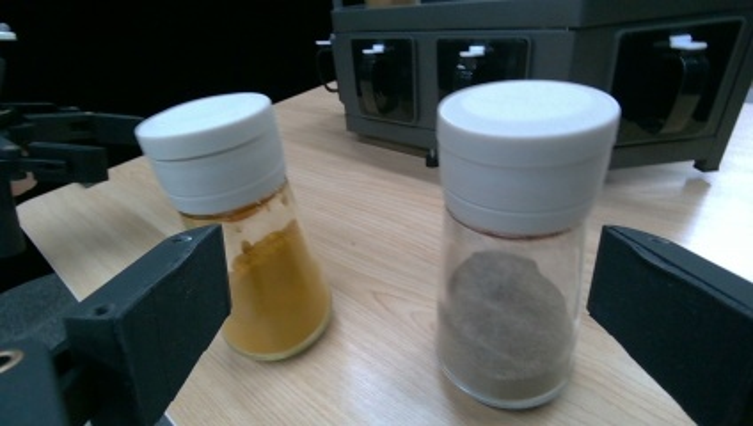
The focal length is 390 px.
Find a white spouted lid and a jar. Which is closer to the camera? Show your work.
White spouted lid: at (526, 130), depth ≈ 11.9 cm
Jar: at (210, 144), depth ≈ 15.7 cm
Depths: 11.9 < 15.7
Closer: white spouted lid
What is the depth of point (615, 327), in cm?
8.8
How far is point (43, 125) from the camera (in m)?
0.316
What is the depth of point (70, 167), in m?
0.294
